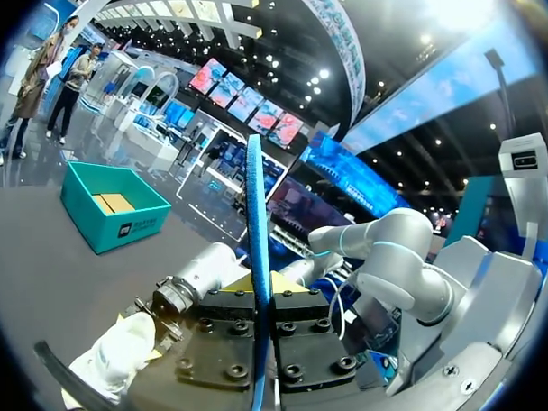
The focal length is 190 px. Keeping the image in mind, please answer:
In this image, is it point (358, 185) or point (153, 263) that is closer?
point (153, 263)

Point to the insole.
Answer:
(254, 222)

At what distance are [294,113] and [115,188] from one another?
6.80 m

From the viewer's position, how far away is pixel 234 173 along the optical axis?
637.6 cm

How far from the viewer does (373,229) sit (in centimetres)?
37.8

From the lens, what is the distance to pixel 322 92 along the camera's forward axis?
472.9 centimetres

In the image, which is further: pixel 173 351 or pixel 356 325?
pixel 356 325

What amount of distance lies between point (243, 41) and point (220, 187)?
4.74 meters

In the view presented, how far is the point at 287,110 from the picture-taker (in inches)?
251.67

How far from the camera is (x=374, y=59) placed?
287.6 centimetres

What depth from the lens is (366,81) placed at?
12.028ft

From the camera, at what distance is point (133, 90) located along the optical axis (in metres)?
3.62

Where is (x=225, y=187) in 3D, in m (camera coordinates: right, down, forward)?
(-1.529, -0.556, 5.912)

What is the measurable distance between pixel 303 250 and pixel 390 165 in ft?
17.84

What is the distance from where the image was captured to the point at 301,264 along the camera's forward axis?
1.916 ft

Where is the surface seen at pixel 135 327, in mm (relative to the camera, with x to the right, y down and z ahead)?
(-236, 211, 210)

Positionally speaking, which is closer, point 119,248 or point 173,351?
point 173,351

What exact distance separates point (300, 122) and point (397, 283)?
7.01m
